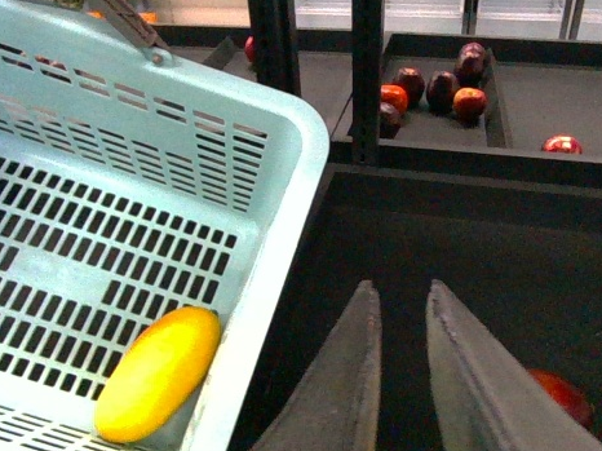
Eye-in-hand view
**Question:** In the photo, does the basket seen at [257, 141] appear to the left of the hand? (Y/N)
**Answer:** Y

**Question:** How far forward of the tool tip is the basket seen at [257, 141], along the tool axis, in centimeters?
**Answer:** Approximately 25.8cm

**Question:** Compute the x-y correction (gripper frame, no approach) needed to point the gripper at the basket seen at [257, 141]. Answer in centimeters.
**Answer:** 7.4cm left, 9.2cm down

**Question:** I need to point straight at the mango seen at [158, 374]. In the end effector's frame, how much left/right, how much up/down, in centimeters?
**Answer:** 14.9cm left, 24.4cm down

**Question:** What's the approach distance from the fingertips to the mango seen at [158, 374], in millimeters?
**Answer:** Approximately 179mm

